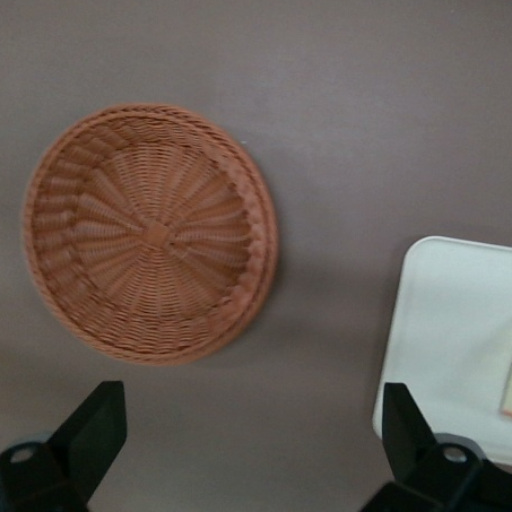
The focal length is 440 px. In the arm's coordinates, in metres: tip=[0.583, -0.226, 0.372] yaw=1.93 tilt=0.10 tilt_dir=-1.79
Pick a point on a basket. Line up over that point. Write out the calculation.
Basket: pixel (152, 230)
Where the gripper would land: (303, 255)
Gap right in the picture ≈ -0.181 m
Gap up in the picture ≈ 0.034 m
Picture right, in the arm's axes = (cos(yaw), sin(yaw)) = (cos(1.93), sin(1.93)) = (-0.352, 0.936)
Picture up, in the arm's axes = (-sin(yaw), cos(yaw)) = (-0.936, -0.352)
Move = gap right × picture right + gap up × picture up = -0.181 × (-0.352, 0.936) + 0.034 × (-0.936, -0.352) = (0.032, -0.181) m
New position = tip + move = (0.583, -0.226) + (0.032, -0.181) = (0.615, -0.407) m
Distance to move = √(0.032² + (-0.181)²) = 0.184 m
Lined up before moving (within 0.02 m)? 0.184 ≥ 0.02, so no
